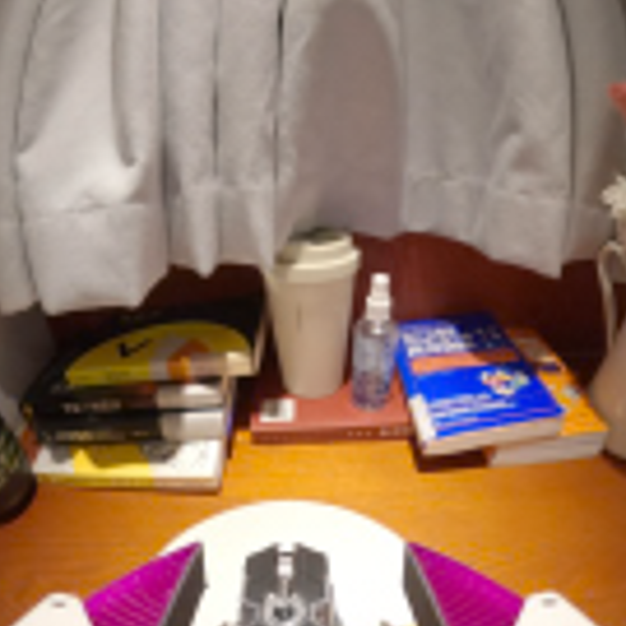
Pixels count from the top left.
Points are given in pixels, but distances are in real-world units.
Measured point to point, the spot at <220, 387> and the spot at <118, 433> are 4.6 inches apart.
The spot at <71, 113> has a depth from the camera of 8.8 inches.
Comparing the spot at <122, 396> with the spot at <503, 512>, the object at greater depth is the spot at <122, 396>.
